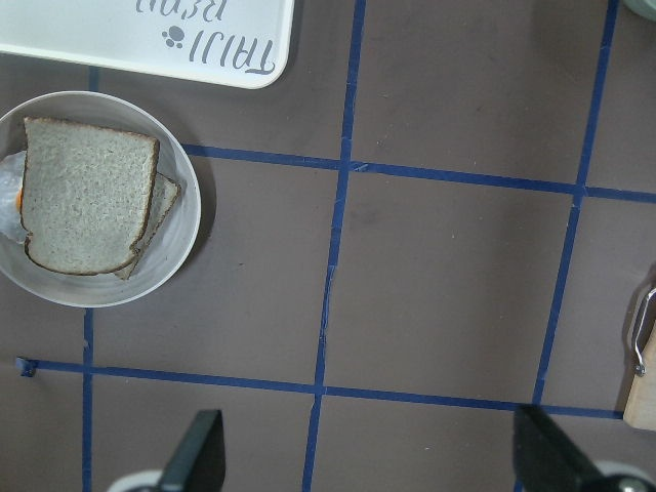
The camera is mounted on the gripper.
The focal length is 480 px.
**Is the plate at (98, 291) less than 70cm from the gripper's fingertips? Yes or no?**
yes

